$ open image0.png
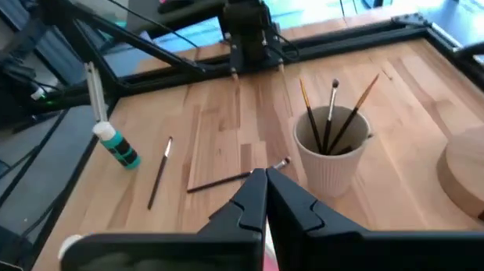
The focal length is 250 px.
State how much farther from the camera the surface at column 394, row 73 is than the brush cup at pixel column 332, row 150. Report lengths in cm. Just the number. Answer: 15
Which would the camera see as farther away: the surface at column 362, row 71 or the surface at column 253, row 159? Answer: surface at column 362, row 71
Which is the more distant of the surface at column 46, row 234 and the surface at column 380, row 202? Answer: surface at column 46, row 234
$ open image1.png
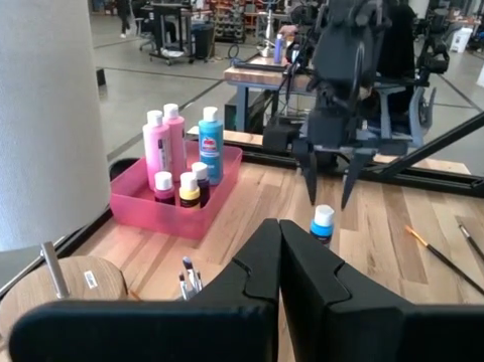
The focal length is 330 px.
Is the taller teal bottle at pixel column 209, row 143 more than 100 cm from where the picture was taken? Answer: No
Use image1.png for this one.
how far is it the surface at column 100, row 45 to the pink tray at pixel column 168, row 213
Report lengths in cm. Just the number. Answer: 636
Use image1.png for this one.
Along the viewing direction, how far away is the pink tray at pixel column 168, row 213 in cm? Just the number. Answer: 54
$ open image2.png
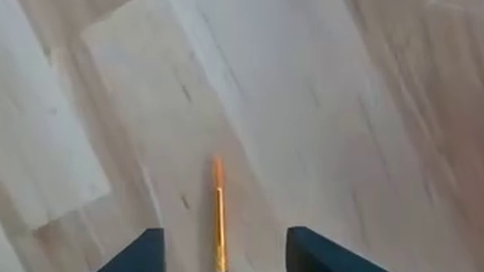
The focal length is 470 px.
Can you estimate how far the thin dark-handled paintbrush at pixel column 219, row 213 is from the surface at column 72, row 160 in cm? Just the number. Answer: 5
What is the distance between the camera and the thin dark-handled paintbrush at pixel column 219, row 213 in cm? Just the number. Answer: 14
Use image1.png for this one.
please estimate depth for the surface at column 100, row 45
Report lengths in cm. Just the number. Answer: 588
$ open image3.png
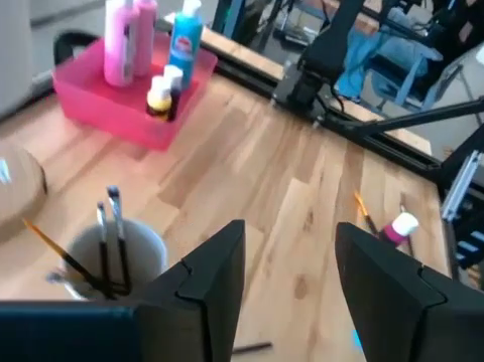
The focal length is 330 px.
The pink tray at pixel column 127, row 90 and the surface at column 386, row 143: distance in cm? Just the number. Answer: 57
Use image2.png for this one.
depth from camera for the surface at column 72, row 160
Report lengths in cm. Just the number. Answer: 15
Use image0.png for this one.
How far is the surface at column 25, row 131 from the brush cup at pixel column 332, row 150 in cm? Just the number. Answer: 275
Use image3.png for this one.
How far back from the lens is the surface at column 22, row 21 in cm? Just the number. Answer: 25
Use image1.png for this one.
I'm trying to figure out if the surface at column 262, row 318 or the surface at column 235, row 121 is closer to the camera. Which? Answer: surface at column 262, row 318
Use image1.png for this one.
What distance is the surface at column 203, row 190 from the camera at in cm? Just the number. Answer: 57
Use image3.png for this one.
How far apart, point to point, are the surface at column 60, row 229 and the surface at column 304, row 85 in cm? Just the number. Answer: 53
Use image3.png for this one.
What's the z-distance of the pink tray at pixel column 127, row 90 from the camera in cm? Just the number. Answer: 60
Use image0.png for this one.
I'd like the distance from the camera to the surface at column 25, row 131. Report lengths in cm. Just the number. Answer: 220
